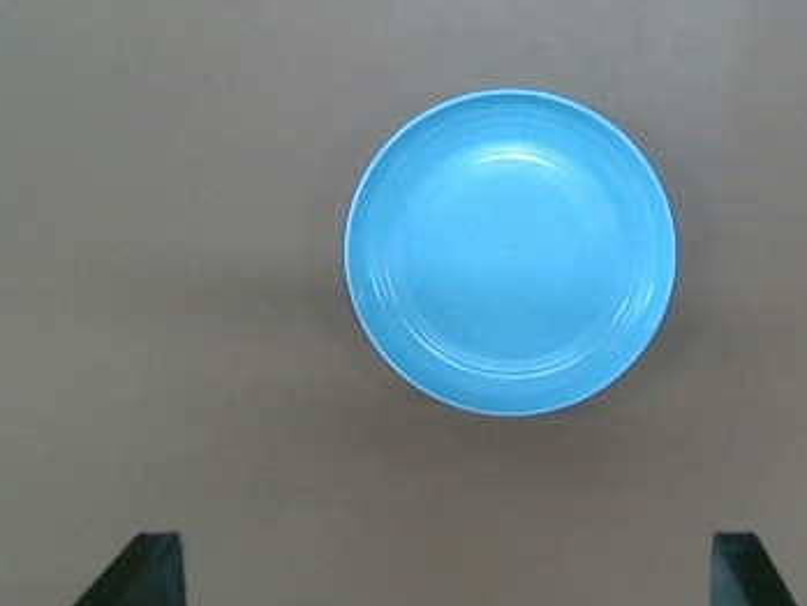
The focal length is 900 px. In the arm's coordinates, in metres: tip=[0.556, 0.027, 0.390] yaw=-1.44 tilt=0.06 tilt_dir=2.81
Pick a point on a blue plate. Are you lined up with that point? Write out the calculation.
Blue plate: at (512, 225)
Where the gripper would land: (507, 225)
Error right in the picture: about 0.003 m
Error up in the picture: about 0.001 m
Picture right, in the arm's axes = (cos(yaw), sin(yaw)) = (cos(-1.44), sin(-1.44)) = (0.130, -0.991)
Picture up, in the arm's axes = (-sin(yaw), cos(yaw)) = (0.991, 0.130)
Move = error right * picture right + error up * picture up = 0.003 * (0.130, -0.991) + 0.001 * (0.991, 0.130) = (0.001, -0.003) m
New position = tip + move = (0.556, 0.027) + (0.001, -0.003) = (0.557, 0.024) m
Distance to move = sqrt(0.001^2 + (-0.003)^2) = 0.003 m
Lined up (within 0.02 m)? 0.003 < 0.02, so yes
